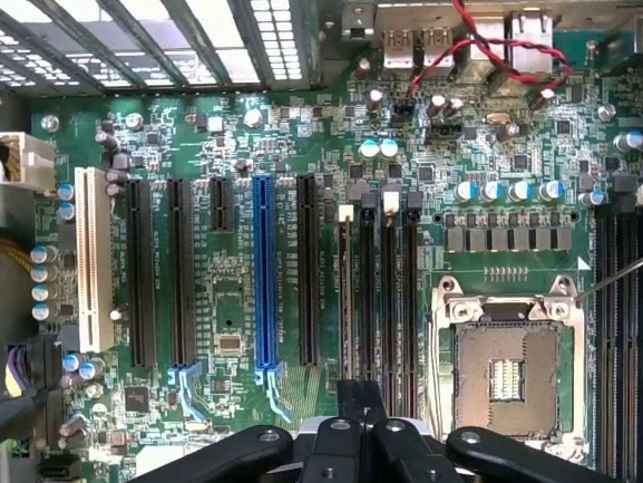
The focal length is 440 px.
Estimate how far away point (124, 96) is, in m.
0.21
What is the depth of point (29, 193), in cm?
21.4
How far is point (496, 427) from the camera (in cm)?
21.3
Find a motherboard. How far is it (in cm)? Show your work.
Pixel: (263, 248)
Endpoints: (40, 281), (598, 248)
Apparent size = √((598 − 40)² + (281 − 248)²) = 559 px
True size ≈ 27.2 cm
Depth = focal length × true size / apparent size = 440 × 27.2 / 559 = 21.4 cm
